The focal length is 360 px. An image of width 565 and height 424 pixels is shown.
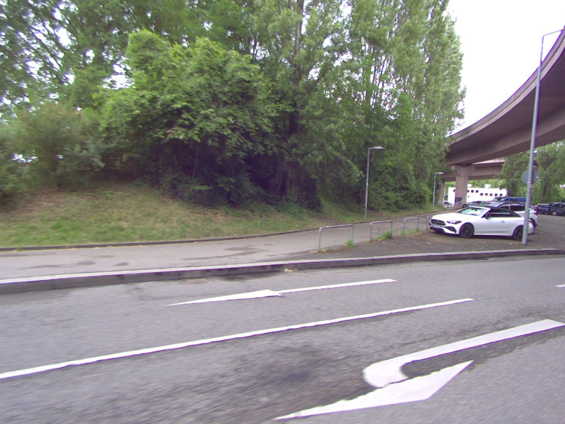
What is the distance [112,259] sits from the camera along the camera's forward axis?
7.17 meters

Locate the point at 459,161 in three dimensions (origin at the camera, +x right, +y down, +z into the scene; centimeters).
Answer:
(3354, -926, 7118)

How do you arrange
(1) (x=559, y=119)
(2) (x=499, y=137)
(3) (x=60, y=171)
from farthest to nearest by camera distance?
(2) (x=499, y=137) → (1) (x=559, y=119) → (3) (x=60, y=171)

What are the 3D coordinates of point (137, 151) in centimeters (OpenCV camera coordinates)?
(-550, -220, 1339)

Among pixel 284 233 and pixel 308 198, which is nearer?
pixel 284 233

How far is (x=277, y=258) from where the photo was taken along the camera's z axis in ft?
28.3

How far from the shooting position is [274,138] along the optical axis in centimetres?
1671

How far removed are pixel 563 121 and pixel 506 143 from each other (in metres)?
15.1

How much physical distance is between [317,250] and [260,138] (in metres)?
7.24

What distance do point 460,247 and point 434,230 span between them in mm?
5096

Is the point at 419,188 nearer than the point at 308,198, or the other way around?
the point at 308,198

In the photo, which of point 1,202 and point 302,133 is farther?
point 302,133

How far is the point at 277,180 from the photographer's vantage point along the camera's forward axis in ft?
58.8

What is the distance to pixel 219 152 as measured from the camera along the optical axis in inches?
501

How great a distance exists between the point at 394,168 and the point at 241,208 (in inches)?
881

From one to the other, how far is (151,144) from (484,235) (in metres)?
15.5

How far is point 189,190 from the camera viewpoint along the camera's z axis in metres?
13.0

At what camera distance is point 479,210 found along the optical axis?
17.0m

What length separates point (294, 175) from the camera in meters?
18.9

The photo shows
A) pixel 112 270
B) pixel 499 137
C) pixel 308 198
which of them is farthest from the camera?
pixel 499 137

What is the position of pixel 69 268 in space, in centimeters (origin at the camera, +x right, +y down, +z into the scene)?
(-381, 98, 625)

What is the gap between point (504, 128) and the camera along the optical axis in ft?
169

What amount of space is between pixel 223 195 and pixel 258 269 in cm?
726
